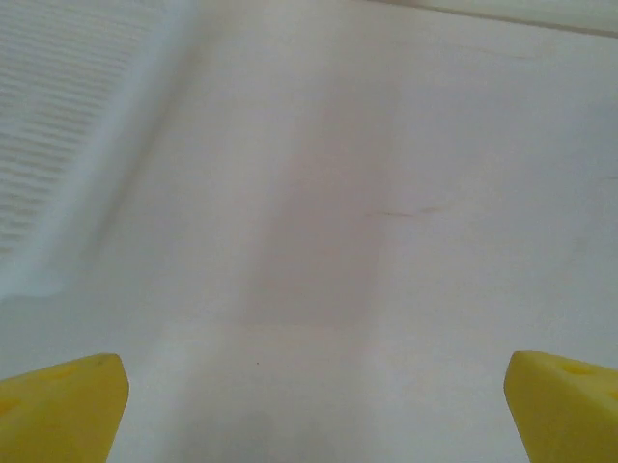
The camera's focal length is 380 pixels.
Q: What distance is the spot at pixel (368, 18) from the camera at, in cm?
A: 42.7cm
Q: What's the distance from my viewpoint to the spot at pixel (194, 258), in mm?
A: 266mm
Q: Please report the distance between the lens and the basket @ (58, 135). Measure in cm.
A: 28.9cm
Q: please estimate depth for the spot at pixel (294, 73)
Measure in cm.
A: 36.9cm
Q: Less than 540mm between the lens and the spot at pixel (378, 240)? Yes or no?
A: yes
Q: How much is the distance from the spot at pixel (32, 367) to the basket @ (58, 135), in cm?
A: 17.1cm
